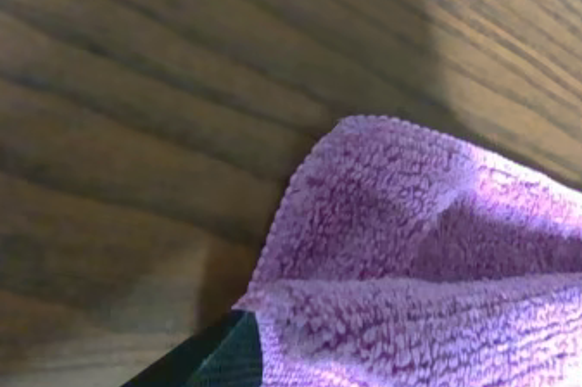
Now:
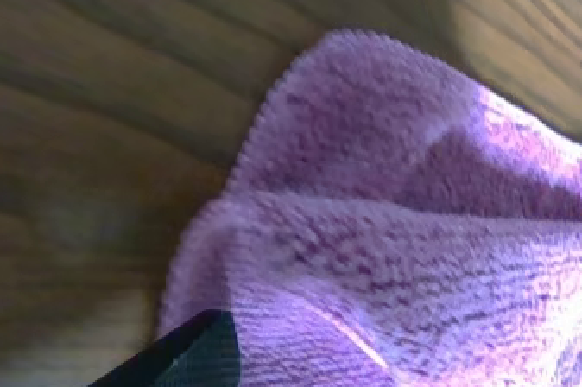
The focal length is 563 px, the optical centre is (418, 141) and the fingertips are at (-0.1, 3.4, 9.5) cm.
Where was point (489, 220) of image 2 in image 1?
[504, 282]
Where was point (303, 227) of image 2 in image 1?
[331, 318]
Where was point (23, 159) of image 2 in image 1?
[80, 256]
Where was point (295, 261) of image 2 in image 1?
[324, 349]
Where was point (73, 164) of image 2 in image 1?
[122, 256]
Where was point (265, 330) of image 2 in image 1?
out of view
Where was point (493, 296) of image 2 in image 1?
[509, 363]
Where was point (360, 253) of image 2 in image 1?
[383, 340]
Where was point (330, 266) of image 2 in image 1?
[356, 353]
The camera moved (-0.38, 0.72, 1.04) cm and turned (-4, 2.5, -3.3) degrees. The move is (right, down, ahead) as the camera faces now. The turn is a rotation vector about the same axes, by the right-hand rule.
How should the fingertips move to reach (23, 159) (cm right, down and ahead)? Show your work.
Match in image 1: (80, 256)
Lens distortion: small
With the camera's turn undone = (80, 256) rotated by (4, -2.5, 3.3) degrees = (44, 198)
Parallax in y = 198 − 159 = 39 px
Pixels from centre = 198 − 141 = 57 px
Depth = (focal length × move down − pixels from centre × move ahead) / parallax = (563 × 0.72 − 57 × 1.04) / 39 = (405.36 − 59.28) / 39 = 346.08 / 39 = 8.9 cm
Right of the camera = (x − centre x) × depth / focal length = (23 − 418) × 8.9 / 563 = -6.2 cm
Down from the camera = (y − centre y) × depth / focal length = (159 − 141) × 8.9 / 563 = 0.3 cm
Offset = (right, down, depth) − fingertips = (-6.2, 0.3, 8.9) − (-0.1, 3.4, 9.5) = (-6.1, -3.1, -0.6) cm
Between the fingers? no
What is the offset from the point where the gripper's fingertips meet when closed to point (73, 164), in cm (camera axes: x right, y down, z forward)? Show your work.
Match in image 1: (122, 256)
Lens distortion: small
With the camera's turn undone = (122, 256) rotated by (4, -2.5, 3.3) degrees = (88, 200)
Parallax in y = 200 − 164 = 36 px
Pixels from centre = 200 − 141 = 59 px
Depth = (focal length × move down − pixels from centre × move ahead) / parallax = (563 × 0.72 − 59 × 1.04) / 36 = (405.36 − 61.36) / 36 = 344 / 36 = 9.6 cm
Right of the camera = (x − centre x) × depth / focal length = (73 − 418) × 9.6 / 563 = -5.9 cm
Down from the camera = (y − centre y) × depth / focal length = (164 − 141) × 9.6 / 563 = 0.4 cm
Offset = (right, down, depth) − fingertips = (-5.9, 0.4, 9.6) − (-0.1, 3.4, 9.5) = (-5.8, -3.0, 0.1) cm
Between the fingers? no
